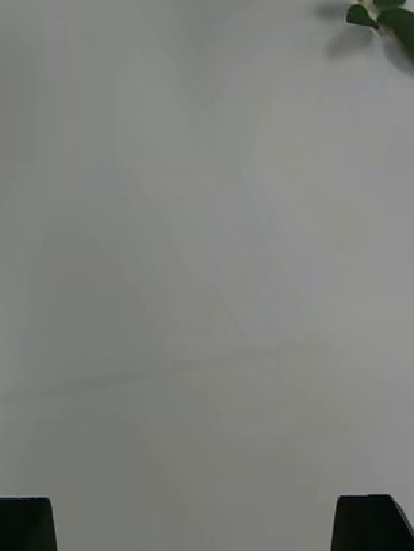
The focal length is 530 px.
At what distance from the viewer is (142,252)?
1.394ft

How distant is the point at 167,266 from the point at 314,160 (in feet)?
0.537

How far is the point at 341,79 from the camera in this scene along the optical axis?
1.659 ft

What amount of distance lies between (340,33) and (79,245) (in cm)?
34.0

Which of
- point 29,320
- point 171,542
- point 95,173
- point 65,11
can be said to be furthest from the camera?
point 65,11

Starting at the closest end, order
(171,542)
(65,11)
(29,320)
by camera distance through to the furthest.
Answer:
(171,542), (29,320), (65,11)

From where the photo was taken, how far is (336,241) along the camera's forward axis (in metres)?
0.440

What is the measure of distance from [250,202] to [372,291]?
0.121 meters

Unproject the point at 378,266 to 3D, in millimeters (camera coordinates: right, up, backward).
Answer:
(137, 8, -434)

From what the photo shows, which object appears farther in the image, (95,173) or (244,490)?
(95,173)

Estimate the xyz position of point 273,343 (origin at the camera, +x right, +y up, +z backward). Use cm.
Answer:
(5.0, -5.0, -40.4)

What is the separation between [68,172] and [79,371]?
0.172m

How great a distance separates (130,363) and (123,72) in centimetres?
27.8

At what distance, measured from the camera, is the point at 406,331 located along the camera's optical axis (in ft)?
1.362

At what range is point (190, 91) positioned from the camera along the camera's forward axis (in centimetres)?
48.8

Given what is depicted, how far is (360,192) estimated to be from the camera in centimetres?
45.9

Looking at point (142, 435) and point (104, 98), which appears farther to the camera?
point (104, 98)

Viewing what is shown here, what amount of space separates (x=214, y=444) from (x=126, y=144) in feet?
0.854

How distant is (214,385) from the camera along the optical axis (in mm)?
390

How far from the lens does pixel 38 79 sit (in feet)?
1.586

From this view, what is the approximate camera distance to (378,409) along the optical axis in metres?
0.391

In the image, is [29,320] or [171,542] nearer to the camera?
[171,542]

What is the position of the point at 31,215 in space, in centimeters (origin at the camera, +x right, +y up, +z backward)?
(-14.5, 4.9, -43.0)
